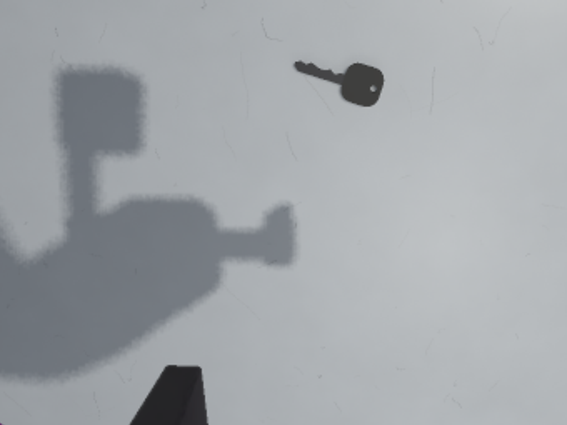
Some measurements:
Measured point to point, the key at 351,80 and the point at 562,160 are 134 mm apart.
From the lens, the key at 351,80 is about 291 mm away.
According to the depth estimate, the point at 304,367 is 383 mm from the camera.
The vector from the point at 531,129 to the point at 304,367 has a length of 226 mm.
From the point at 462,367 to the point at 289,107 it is 220 mm.
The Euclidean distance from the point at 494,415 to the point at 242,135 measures 274 mm.
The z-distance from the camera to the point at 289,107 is 306 mm.
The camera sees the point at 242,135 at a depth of 318 mm.
